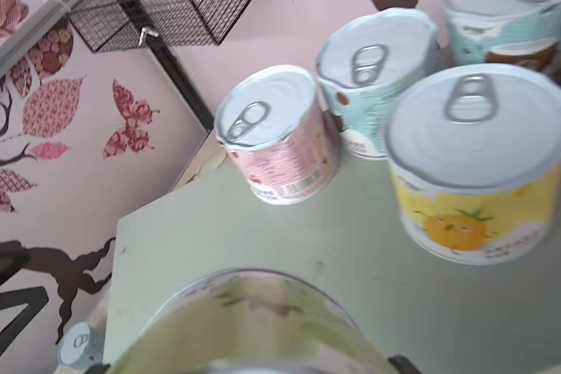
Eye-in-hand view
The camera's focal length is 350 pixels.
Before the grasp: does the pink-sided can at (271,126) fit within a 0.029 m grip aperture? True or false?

false

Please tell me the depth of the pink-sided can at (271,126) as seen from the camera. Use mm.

224 mm

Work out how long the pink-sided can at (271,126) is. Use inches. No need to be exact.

4 in

